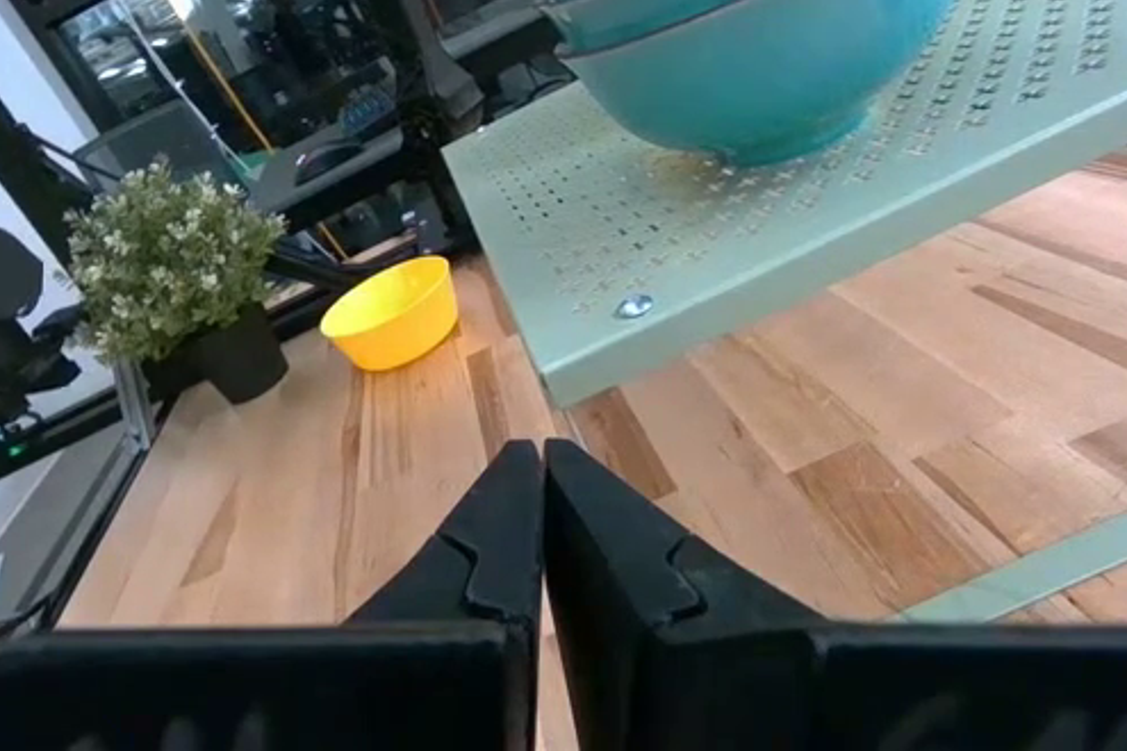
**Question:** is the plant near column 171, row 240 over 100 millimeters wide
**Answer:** yes

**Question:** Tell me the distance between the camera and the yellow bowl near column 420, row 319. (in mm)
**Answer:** 585 millimeters

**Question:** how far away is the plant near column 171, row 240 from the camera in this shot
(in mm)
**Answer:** 589 millimeters

